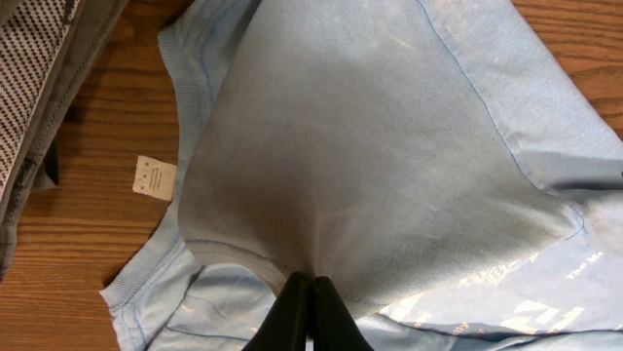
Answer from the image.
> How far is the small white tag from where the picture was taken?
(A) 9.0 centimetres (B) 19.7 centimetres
(B)
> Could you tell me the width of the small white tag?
2.3 centimetres.
